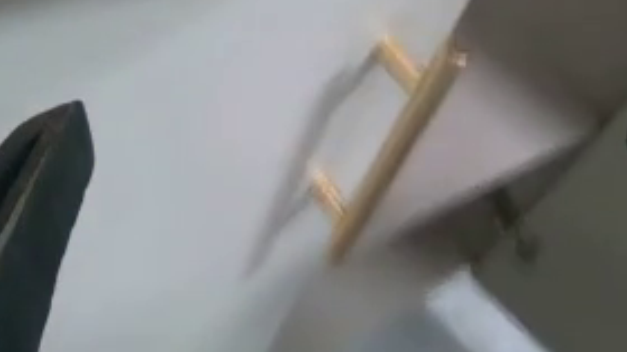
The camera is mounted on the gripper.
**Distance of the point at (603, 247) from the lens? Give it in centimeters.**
73

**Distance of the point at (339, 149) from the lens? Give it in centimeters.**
35

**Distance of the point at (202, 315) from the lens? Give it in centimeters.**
42

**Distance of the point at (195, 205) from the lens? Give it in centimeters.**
31

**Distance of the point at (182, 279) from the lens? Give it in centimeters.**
36

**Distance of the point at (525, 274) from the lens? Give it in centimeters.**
84

